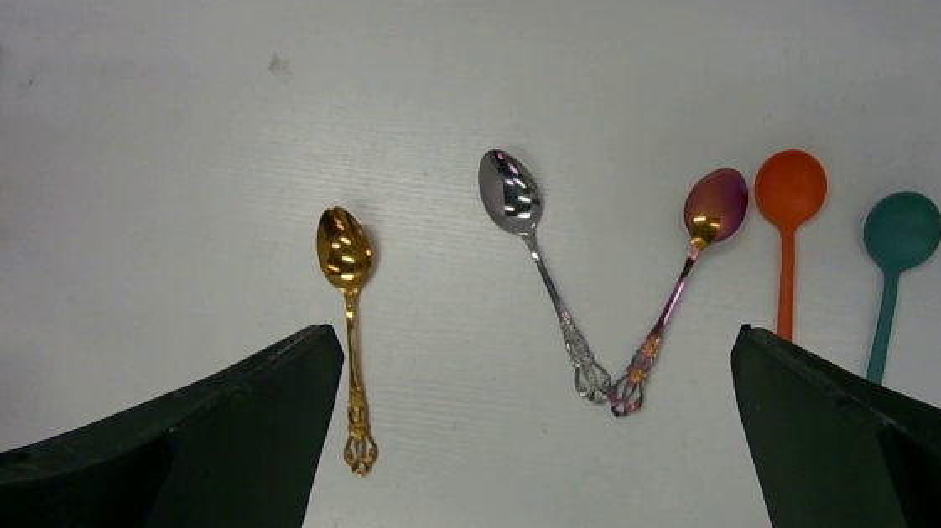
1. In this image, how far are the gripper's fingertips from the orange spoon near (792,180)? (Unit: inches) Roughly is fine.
11
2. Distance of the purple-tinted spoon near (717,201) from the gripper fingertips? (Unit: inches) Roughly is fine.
10
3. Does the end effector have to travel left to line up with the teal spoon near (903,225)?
no
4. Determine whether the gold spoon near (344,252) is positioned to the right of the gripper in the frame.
no
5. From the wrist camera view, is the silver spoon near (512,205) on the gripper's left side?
yes
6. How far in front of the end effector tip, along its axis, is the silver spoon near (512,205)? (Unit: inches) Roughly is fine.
8
